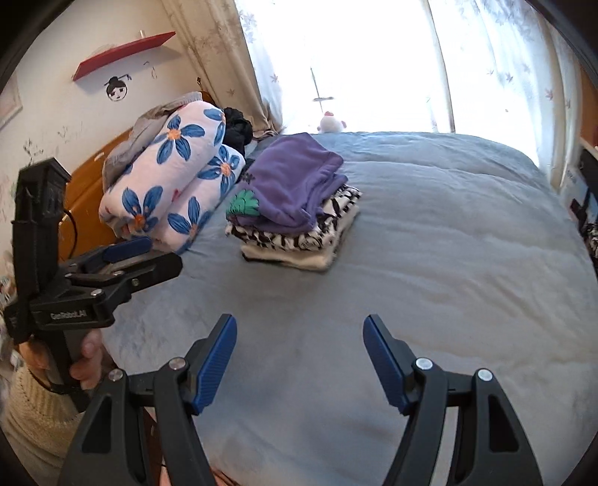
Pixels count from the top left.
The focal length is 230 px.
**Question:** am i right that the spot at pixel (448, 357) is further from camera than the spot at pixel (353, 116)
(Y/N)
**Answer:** N

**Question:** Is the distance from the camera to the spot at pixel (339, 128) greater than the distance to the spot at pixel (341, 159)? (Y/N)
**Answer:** Y

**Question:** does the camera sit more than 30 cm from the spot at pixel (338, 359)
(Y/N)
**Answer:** Y

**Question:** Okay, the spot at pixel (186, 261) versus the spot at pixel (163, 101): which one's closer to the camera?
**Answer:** the spot at pixel (186, 261)

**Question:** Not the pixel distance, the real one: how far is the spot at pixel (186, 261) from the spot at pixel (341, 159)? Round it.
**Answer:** 62 cm

